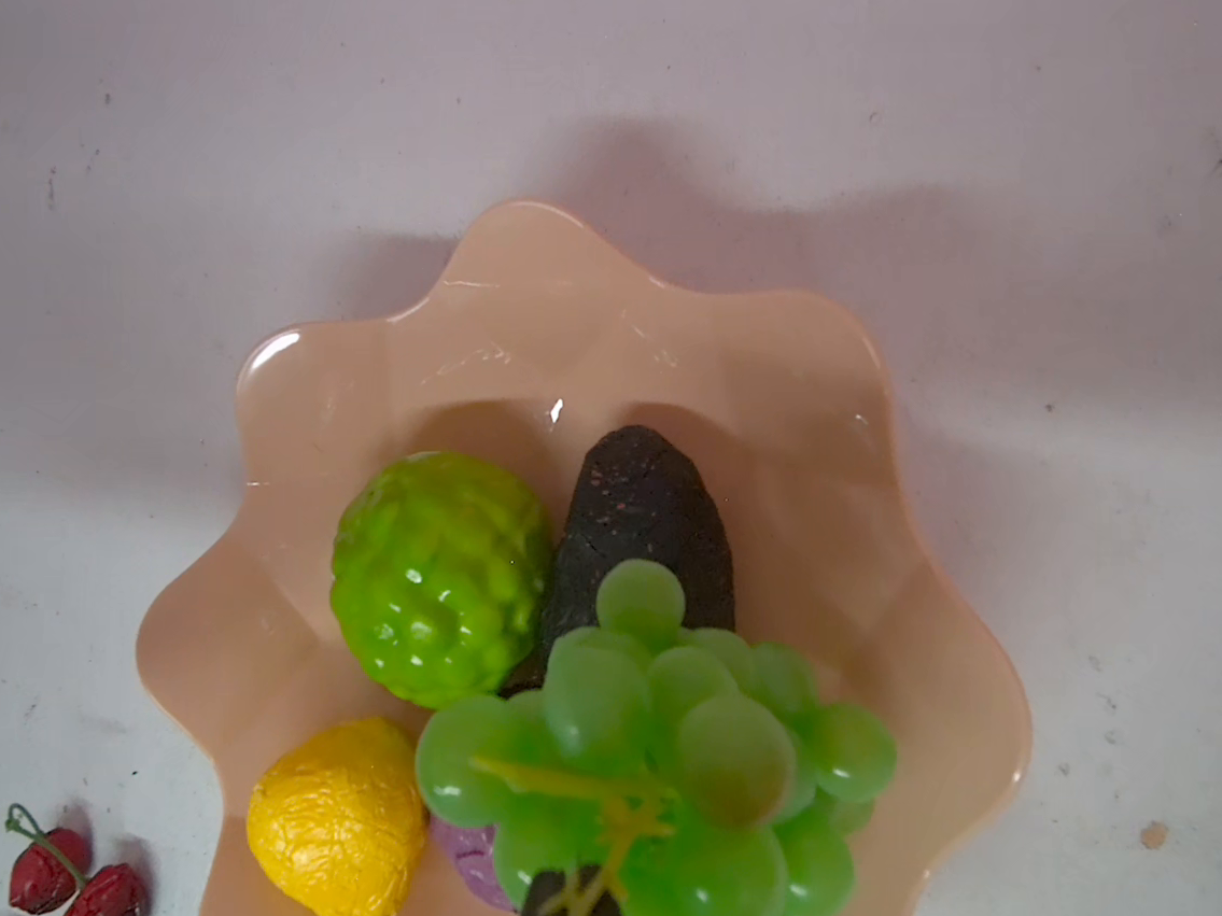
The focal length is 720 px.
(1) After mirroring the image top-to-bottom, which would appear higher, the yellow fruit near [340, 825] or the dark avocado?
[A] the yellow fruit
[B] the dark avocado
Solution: [A]
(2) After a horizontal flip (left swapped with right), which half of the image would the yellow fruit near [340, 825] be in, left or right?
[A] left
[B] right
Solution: [B]
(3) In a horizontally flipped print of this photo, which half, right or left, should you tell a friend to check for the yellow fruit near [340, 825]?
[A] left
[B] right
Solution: [B]
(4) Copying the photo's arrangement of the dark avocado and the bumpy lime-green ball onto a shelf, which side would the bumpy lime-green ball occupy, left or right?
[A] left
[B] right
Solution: [A]
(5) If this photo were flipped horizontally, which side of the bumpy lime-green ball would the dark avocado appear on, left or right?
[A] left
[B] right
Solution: [A]
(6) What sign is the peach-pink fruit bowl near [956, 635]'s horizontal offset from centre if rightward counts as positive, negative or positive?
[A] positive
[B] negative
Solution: [A]
